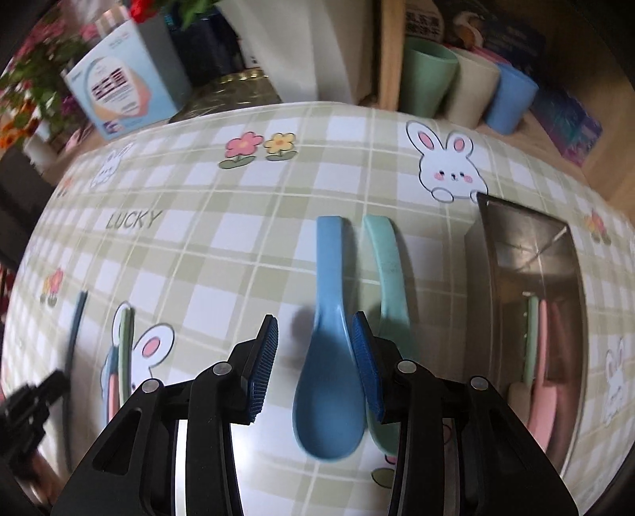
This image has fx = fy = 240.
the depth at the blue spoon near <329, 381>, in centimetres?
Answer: About 11.4cm from the camera.
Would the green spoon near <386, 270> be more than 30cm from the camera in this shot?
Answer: no
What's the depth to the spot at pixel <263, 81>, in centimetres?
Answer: It's roughly 35.2cm from the lens.
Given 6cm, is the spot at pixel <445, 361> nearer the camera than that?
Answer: no
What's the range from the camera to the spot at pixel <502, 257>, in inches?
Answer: The camera is 5.7in from the spot at pixel <502, 257>.
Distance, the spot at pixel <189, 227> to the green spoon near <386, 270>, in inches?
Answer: That's roughly 6.1in.
